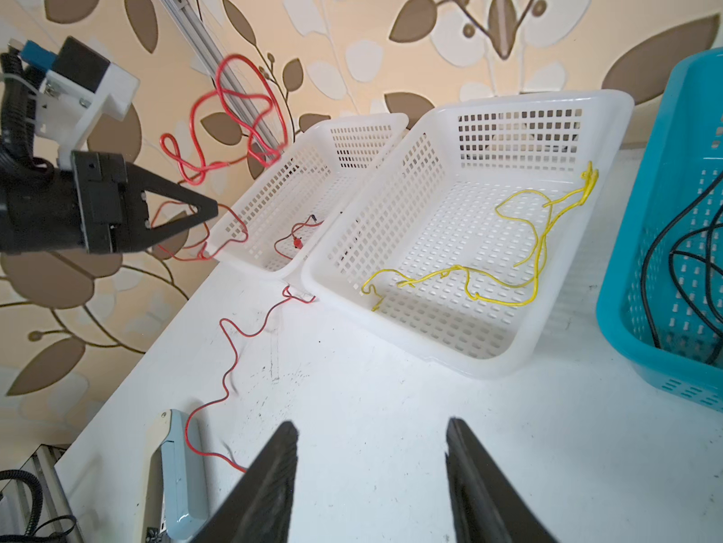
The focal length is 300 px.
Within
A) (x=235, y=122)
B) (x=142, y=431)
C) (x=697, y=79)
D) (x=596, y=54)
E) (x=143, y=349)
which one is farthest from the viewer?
(x=235, y=122)

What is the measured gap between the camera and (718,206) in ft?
0.994

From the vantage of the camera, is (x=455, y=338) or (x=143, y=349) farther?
(x=143, y=349)

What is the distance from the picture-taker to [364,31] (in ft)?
1.603

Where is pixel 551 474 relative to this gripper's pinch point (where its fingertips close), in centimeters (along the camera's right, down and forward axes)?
(15.3, 10.7, 15.1)

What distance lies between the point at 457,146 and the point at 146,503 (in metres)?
0.599

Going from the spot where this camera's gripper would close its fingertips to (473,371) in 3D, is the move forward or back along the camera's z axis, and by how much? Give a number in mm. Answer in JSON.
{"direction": "forward", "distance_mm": 121}

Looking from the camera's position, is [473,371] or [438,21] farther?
[438,21]

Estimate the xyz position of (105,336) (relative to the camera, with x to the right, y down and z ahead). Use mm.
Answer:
(-500, 119, 618)

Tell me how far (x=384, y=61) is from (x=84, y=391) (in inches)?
31.27

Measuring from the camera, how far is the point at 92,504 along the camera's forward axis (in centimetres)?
44.1

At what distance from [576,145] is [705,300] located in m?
0.207

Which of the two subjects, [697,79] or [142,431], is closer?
[697,79]

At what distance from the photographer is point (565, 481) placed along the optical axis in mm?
241

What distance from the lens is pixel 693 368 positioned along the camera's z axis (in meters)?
0.165

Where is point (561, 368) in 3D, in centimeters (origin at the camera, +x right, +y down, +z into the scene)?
(19.1, 8.6, 28.5)

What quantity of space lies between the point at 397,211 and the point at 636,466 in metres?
0.352

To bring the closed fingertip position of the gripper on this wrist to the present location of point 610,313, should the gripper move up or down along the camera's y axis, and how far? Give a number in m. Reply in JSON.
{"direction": "up", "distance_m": 0.022}

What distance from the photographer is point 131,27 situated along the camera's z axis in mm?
579

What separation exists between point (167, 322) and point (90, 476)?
0.949 feet

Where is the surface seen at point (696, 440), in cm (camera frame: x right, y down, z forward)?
(25.0, 11.9, 22.0)

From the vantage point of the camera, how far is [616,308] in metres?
0.199

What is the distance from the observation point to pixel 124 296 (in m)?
0.631

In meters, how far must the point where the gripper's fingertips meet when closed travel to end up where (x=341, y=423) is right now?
0.280

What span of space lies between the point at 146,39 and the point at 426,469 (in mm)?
829

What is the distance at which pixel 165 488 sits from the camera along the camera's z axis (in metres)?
0.360

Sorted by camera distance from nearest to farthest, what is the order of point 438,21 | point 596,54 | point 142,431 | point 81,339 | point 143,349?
point 596,54, point 438,21, point 142,431, point 81,339, point 143,349
